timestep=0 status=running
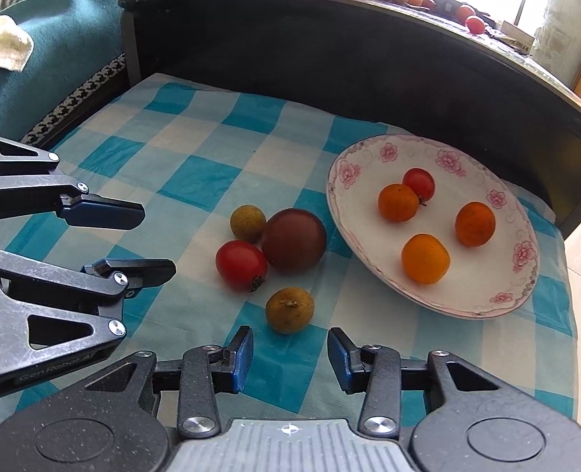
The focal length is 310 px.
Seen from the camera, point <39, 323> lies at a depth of 7.6 cm.
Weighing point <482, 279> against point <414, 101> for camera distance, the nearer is point <482, 279>.
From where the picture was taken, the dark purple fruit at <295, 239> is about 18.1 cm away.
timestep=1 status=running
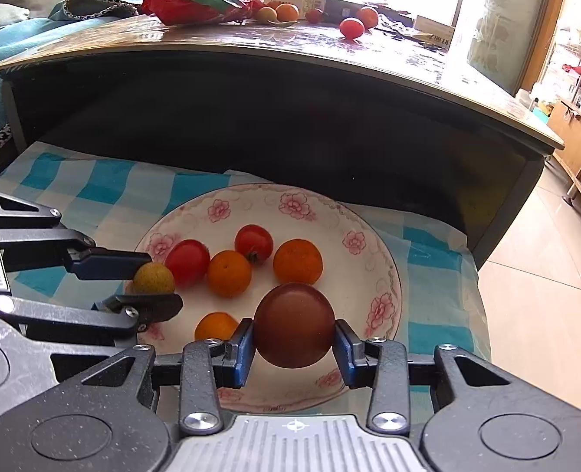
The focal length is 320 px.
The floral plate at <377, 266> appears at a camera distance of 21.4 cm.
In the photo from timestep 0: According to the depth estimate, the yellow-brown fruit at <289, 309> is 16.1 cm from the camera.
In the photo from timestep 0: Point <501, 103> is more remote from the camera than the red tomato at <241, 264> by 4.3 cm.
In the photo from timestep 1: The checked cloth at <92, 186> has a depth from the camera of 28.6 cm.
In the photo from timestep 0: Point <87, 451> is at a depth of 3.6 cm.
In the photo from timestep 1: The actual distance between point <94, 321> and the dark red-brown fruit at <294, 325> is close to 7.9 cm.
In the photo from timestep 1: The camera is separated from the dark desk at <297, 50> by 20.4 cm.
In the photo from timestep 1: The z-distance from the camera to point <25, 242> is 10.5 cm.
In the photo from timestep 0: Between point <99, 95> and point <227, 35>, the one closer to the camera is point <227, 35>.
